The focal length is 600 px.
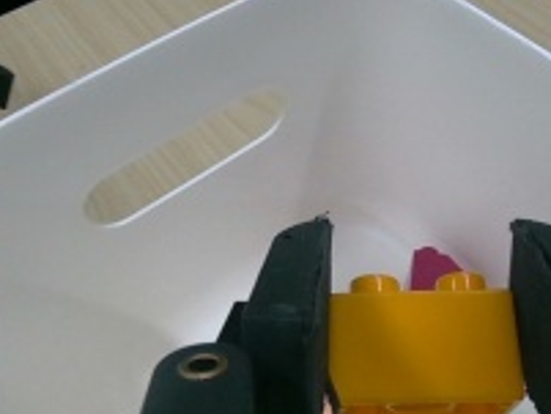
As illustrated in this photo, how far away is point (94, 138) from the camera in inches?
7.88

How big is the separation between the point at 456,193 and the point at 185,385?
19.7 centimetres

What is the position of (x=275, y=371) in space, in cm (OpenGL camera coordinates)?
(0.0, -2.1, -7.5)

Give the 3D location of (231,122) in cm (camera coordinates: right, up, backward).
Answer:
(-2.5, 5.2, -37.6)

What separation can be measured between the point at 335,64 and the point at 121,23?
0.259m

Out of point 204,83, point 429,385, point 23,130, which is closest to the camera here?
point 429,385

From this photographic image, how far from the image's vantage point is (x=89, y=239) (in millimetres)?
224

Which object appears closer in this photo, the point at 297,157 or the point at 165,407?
the point at 165,407

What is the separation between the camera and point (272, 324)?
0.242ft

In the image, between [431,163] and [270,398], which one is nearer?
[270,398]

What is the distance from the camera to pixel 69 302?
234 mm

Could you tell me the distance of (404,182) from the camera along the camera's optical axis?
0.876ft

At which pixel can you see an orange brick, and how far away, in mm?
(420, 355), 97 mm

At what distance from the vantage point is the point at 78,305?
9.35 inches

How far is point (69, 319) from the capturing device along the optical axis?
0.234 m

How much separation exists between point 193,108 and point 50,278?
7.8 cm

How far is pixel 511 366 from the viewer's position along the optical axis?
0.306ft

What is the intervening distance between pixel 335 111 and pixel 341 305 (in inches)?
6.30
